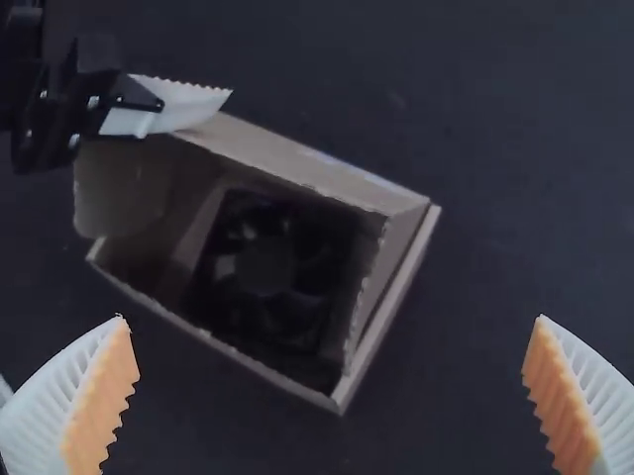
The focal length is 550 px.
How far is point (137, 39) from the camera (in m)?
0.505
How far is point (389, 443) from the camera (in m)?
0.345
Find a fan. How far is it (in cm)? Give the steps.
Pixel: (269, 267)
Opposite edges: (203, 254), (336, 285)
Size in pixels = √((336 - 203)² + (285 - 254)²) = 137 px
Physical size ≈ 9.7 cm
Depth = focal length · physical size / size in pixels = 550 · 9.7 / 137 = 38.9 cm
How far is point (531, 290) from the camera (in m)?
0.383
